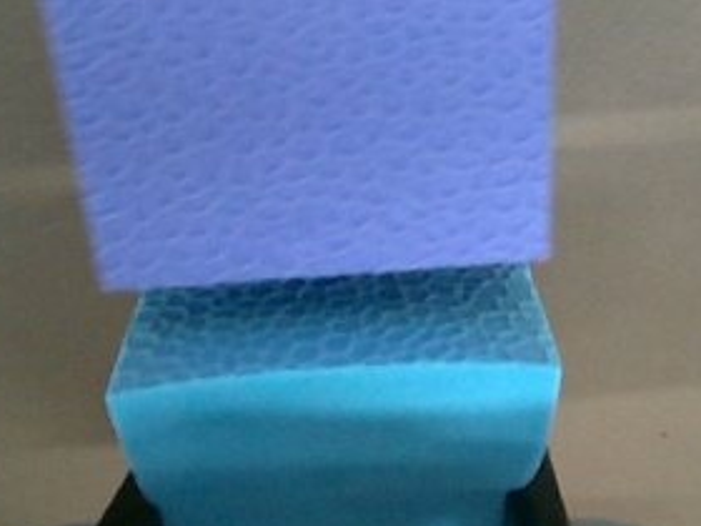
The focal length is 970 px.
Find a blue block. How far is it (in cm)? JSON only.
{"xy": [329, 492], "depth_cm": 13.0}
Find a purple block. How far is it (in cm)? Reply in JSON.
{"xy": [294, 18], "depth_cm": 11.7}
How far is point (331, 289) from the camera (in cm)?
14.0
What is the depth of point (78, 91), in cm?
12.0
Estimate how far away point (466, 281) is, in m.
0.141
